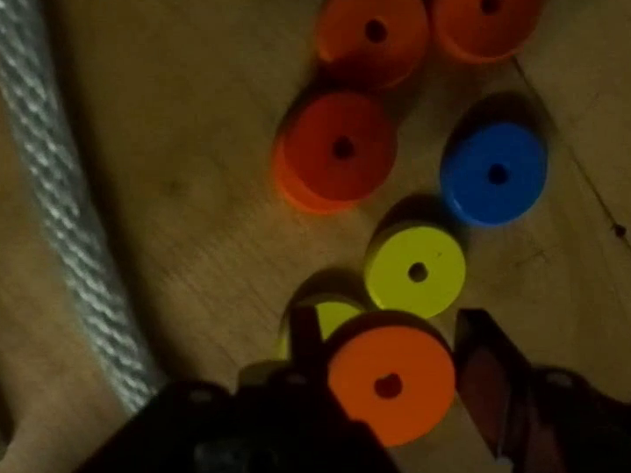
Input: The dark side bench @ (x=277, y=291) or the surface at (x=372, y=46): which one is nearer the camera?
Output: I'd need a view that shows the dark side bench, and this one doesn't.
Input: Can you see an orange circle?
Output: Yes
